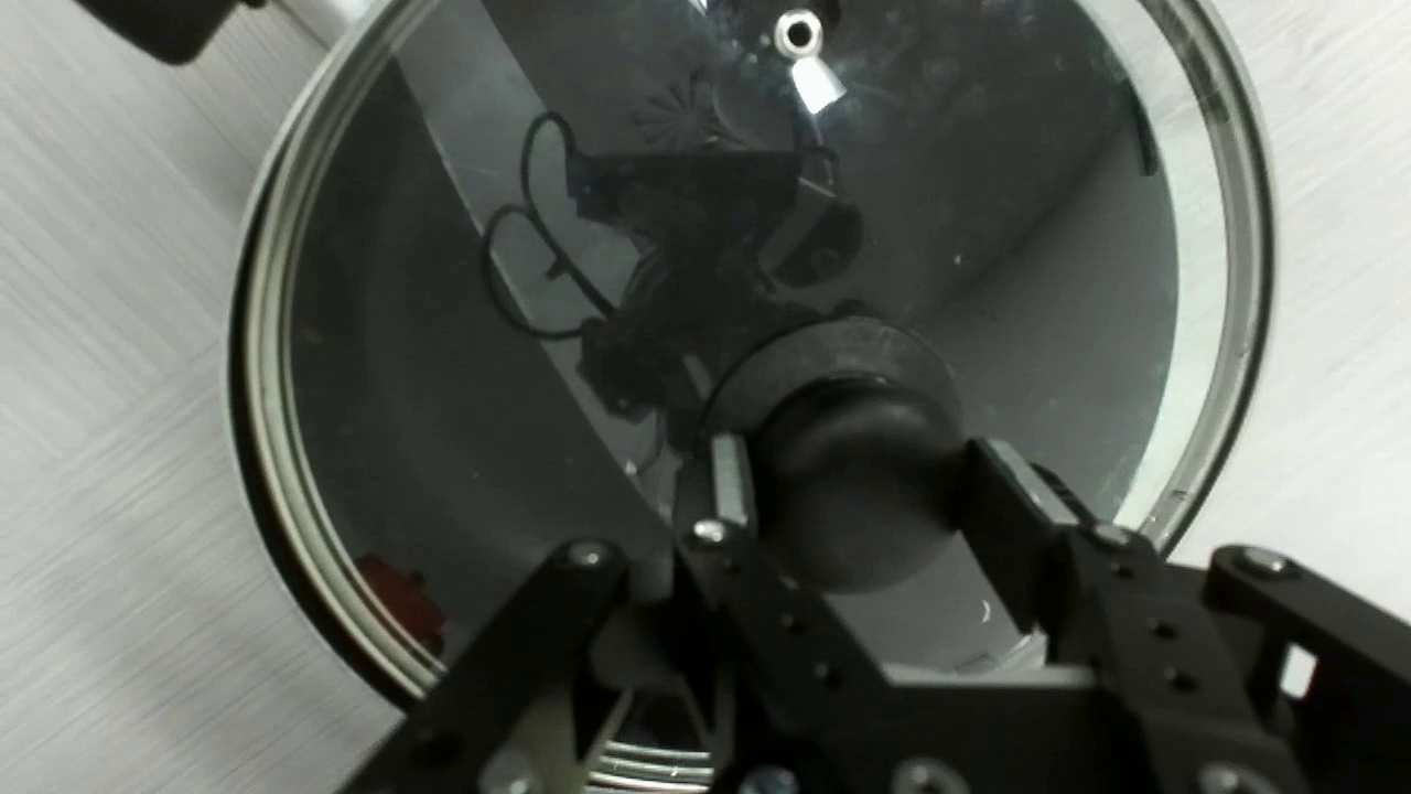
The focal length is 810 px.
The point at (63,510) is 0.0 centimetres above the table.
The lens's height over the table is 28.7 centimetres.
